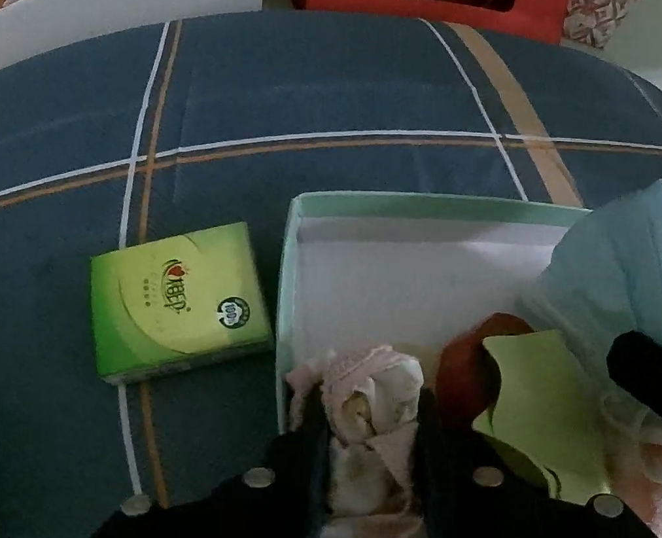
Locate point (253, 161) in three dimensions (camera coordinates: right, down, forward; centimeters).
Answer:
(-3.7, -5.1, 18.3)

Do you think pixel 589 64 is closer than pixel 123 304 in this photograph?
No

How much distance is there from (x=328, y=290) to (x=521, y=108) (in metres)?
0.189

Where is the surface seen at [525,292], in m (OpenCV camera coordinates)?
(0.085, 0.010, 0.162)

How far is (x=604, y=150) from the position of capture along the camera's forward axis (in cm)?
23.0

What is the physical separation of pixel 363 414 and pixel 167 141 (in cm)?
16.0

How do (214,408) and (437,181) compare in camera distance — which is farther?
(437,181)

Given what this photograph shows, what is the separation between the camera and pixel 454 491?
0.070m

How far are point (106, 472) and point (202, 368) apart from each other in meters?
0.056

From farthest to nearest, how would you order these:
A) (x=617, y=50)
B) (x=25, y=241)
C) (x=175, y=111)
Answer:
(x=617, y=50)
(x=175, y=111)
(x=25, y=241)

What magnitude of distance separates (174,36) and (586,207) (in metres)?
0.286

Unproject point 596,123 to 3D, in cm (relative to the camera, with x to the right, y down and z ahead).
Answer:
(19.8, -11.6, 24.4)

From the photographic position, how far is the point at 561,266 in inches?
5.54

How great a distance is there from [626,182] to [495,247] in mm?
145

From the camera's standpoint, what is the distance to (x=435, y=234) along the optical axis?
0.545ft

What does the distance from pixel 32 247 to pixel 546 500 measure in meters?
0.214

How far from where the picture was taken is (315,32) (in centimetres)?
24.2

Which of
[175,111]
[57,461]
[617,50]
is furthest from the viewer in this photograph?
[617,50]

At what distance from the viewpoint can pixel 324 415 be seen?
0.101 m

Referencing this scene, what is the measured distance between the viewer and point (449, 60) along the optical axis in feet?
0.808

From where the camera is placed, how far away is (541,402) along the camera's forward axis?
111 mm

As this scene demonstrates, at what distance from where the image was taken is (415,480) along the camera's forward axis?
0.088 metres

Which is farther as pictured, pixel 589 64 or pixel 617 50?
pixel 617 50
